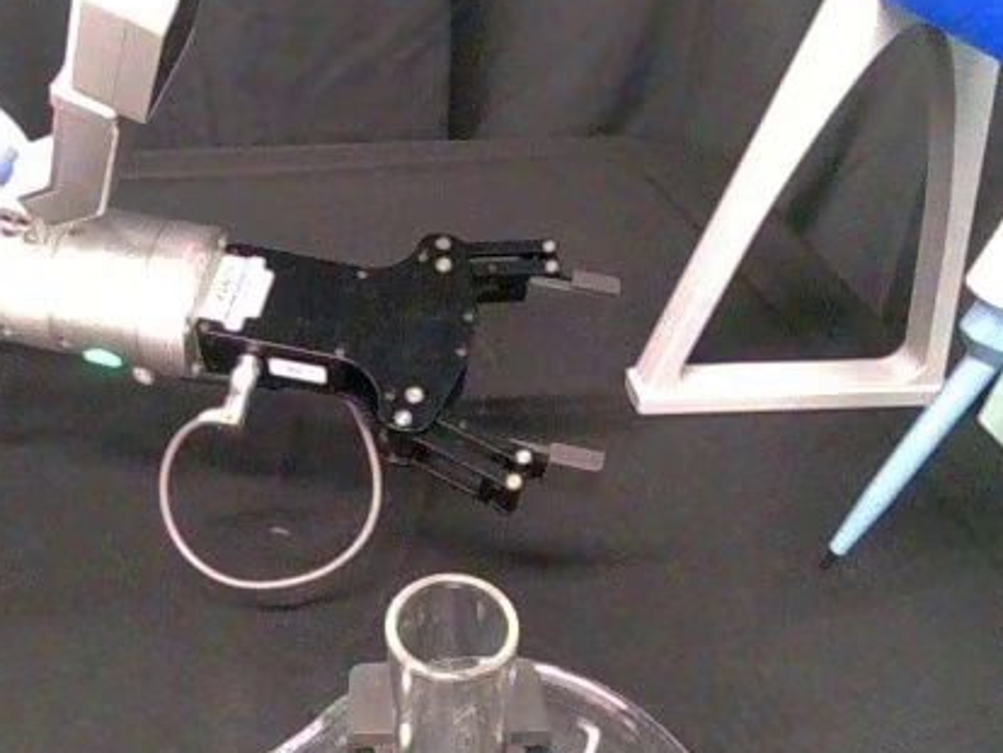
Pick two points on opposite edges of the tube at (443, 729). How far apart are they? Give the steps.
Real span ≈ 1.6 cm
Opposite edges: (398, 729), (505, 729)
Span in pixels = 505 − 398 = 107 px
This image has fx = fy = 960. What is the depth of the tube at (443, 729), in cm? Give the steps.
Depth = focal length × real span / span in pixels = 960 × 1.6 / 107 = 14.4 cm
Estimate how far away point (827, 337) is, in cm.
53.7
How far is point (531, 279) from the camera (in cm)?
36.7
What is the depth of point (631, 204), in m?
0.672
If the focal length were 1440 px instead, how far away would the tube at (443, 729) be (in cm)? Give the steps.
Depth = focal length × real span / span in pixels = 1440 × 1.6 / 107 = 21.5 cm
